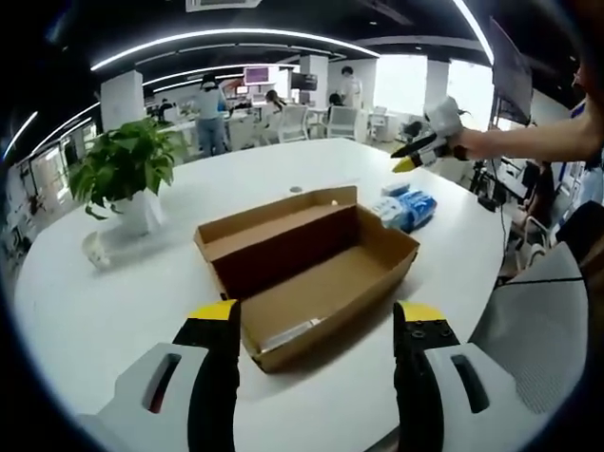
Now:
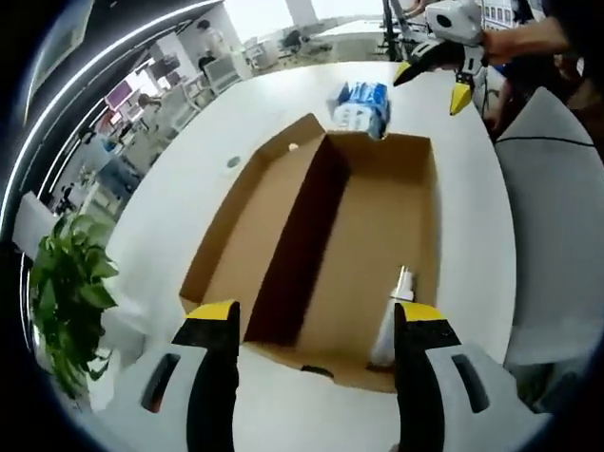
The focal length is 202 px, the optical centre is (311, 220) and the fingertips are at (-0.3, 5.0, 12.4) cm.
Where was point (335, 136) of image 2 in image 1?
[359, 210]
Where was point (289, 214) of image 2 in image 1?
[281, 233]
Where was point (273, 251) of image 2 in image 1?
[255, 242]
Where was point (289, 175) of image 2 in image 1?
[311, 215]
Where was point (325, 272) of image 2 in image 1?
[288, 284]
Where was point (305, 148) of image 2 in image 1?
[337, 207]
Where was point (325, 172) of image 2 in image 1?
[339, 231]
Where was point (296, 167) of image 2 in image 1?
[318, 213]
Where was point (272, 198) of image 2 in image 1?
[289, 223]
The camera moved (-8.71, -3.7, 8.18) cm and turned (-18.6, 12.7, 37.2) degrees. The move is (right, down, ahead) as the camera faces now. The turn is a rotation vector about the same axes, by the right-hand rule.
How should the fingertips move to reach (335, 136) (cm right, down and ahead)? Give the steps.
In image 1: (359, 210)
Lens distortion: small
With the camera's turn undone = (359, 210) rotated by (18.6, -12.7, -37.2) degrees = (280, 131)
Parallax in x = 280 - 335 = -55 px
Pixels from centre = 280 - 311 = -31 px
Depth = (focal length · move right - pixels from centre · move ahead) / parallax = (202 · (-8.71) - (-31) · 8.18) / (-55) = (-1759.42 - (-253.58)) / (-55) = -1505.84 / (-55) = 27.4 cm
Right of the camera ≈ 3.4 cm
Down from the camera ≈ -12.2 cm
Offset = (right, down, depth) - fingertips = (3.4, -12.2, 27.4) - (-0.3, 5.0, 12.4) = (3.7, -17.2, 15.0) cm
Would the fingertips close on that exact spot? no
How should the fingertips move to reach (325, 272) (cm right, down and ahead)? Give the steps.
In image 1: (288, 284)
Lens distortion: small
With the camera's turn undone = (288, 284) rotated by (18.6, -12.7, -37.2) degrees = (269, 236)
Parallax in x = 269 - 325 = -56 px
Pixels from centre = 269 - 311 = -42 px
Depth = (focal length · move right - pixels from centre · move ahead) / parallax = (202 · (-8.71) - (-42) · 8.18) / (-56) = (-1759.42 - (-343.56)) / (-56) = -1415.86 / (-56) = 25.3 cm
Right of the camera ≈ 1.8 cm
Down from the camera ≈ 6.7 cm
Offset = (right, down, depth) - fingertips = (1.8, 6.7, 25.3) - (-0.3, 5.0, 12.4) = (2.1, 1.7, 12.9) cm
Would the fingertips close on that exact spot? no
